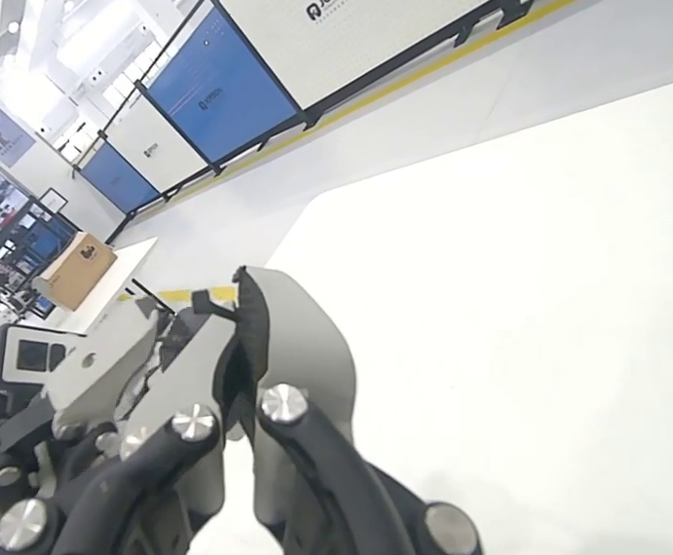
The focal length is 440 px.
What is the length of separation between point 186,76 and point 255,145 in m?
0.740

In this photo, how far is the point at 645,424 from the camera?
26.0 centimetres

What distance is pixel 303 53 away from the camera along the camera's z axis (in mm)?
2789

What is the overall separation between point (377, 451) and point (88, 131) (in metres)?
5.795

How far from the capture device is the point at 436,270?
0.438m

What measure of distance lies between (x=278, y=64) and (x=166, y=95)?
1181 mm

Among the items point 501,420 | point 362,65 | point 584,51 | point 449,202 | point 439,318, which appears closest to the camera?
point 501,420

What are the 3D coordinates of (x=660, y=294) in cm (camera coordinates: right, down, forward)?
(19.5, 1.2, 30.2)

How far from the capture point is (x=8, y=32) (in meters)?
4.610

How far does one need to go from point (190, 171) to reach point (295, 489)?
14.578 feet

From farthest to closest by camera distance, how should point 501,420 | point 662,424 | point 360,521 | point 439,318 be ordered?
1. point 439,318
2. point 501,420
3. point 662,424
4. point 360,521

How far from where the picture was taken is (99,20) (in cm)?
486.6

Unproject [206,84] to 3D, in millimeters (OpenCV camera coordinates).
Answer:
(-1012, -1469, 3256)

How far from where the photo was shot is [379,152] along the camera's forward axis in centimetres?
229.2

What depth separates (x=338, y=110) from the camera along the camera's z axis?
301.7cm

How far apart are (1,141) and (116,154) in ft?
3.422

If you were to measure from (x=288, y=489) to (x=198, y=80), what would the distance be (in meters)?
3.689

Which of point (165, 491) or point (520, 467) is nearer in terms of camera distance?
point (165, 491)

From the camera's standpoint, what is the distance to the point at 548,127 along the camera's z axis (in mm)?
468

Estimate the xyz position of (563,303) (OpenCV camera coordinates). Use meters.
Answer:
(0.157, 0.020, 0.337)

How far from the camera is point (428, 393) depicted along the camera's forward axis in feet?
1.145

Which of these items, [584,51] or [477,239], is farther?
[584,51]

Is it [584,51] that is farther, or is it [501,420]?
[584,51]
